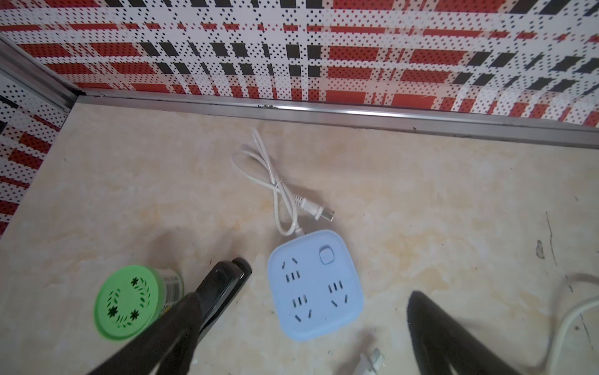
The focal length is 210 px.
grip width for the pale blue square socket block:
9.8cm
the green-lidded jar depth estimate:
22.1cm
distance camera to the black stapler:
22.5cm
